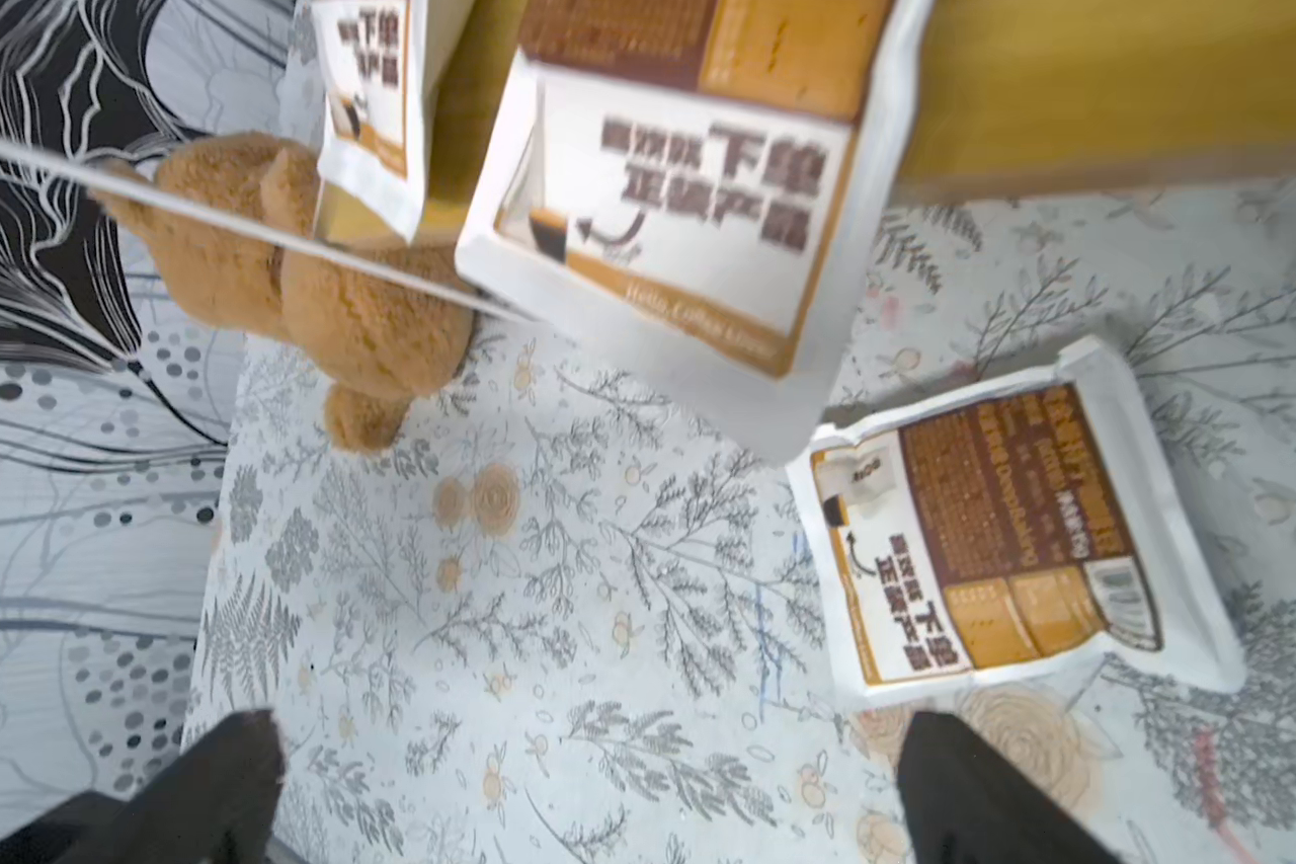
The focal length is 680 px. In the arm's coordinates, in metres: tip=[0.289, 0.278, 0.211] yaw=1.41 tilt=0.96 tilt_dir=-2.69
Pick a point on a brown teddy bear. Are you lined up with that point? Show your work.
Brown teddy bear: at (386, 338)
Going straight down, the gripper lands at: (929, 643)
Offset right in the picture: about -0.238 m
Offset up in the picture: about 0.130 m
Picture right, in the arm's axes = (cos(yaw), sin(yaw)) = (cos(1.41), sin(1.41)) = (0.160, 0.987)
Picture up, in the arm's axes = (-sin(yaw), cos(yaw)) = (-0.987, 0.160)
Move = offset right * picture right + offset up * picture up = -0.238 * (0.160, 0.987) + 0.130 * (-0.987, 0.160) = (-0.166, -0.214) m
Target = tip + move = (0.289, 0.278) + (-0.166, -0.214) = (0.123, 0.064) m
Distance to move = sqrt((-0.166)^2 + (-0.214)^2) = 0.271 m
Lined up (within 0.02 m)? 0.271 >= 0.02, so no
